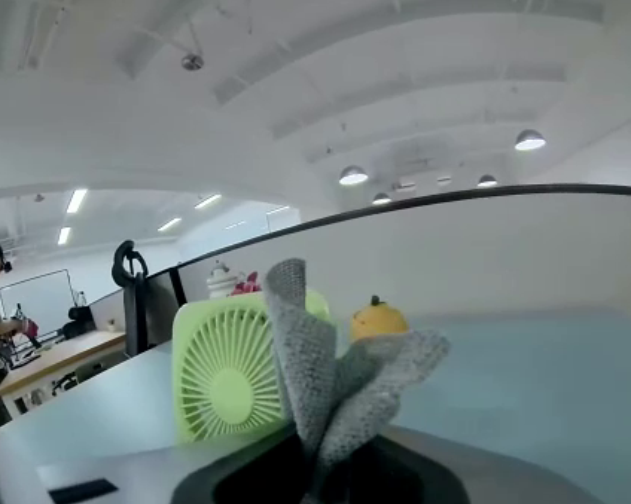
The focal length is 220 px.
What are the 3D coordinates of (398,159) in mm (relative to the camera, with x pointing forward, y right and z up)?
(5558, 2053, 2423)

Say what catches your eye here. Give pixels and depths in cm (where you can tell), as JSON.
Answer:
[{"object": "fan", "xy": [228, 375], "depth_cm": 12.4}, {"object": "grey cloth", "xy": [334, 381]}]

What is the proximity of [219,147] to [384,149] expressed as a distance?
3588 mm

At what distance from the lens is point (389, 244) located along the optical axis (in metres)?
0.464

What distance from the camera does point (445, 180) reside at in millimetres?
5212

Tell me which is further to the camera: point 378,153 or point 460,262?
point 378,153

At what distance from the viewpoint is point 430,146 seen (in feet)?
16.425

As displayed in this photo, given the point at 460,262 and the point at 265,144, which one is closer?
the point at 460,262

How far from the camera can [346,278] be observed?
0.510 m

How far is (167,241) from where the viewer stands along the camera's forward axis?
618.5 cm

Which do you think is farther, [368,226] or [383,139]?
[383,139]

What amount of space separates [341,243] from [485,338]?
34.5 cm

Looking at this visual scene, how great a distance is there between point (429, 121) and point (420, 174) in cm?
156.2

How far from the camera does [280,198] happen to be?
15.725 feet

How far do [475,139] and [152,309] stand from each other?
6.460m

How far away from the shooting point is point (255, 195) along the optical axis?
4.225 meters

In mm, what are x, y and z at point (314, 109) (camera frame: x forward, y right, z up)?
(3846, -36, 2545)

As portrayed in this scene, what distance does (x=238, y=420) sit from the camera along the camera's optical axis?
11.2 centimetres
